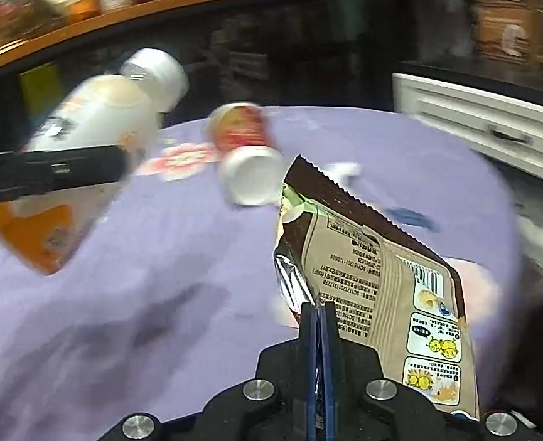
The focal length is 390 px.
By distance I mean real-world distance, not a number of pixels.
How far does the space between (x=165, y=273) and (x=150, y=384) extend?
12.6 cm

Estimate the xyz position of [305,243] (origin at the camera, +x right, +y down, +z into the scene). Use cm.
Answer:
(1.3, 0.8, 14.5)

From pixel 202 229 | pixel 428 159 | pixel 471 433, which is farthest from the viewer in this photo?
pixel 428 159

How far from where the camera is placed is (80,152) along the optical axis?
170 mm

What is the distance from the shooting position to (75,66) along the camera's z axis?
4.882ft

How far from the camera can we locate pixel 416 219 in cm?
34.4

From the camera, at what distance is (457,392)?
0.121 m

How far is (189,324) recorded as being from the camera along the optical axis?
0.915 feet

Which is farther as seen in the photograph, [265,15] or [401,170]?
[265,15]

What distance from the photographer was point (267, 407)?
0.076 m

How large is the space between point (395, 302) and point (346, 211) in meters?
0.045

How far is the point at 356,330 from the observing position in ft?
0.418

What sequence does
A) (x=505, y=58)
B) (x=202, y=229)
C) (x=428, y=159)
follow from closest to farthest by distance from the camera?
1. (x=202, y=229)
2. (x=428, y=159)
3. (x=505, y=58)

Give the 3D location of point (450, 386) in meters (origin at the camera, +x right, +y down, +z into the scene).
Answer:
(0.065, 0.062, 0.122)

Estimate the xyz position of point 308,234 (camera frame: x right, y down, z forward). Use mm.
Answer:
(14, 5, 148)

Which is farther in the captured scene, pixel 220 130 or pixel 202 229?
pixel 220 130

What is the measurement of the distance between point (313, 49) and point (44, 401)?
1672 millimetres

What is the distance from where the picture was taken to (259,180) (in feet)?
1.345

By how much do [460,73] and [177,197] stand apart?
0.707 m

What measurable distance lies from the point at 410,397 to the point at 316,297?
0.059 m

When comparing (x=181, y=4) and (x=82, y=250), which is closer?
(x=82, y=250)

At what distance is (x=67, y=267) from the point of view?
381mm

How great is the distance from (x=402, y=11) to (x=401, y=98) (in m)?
0.607
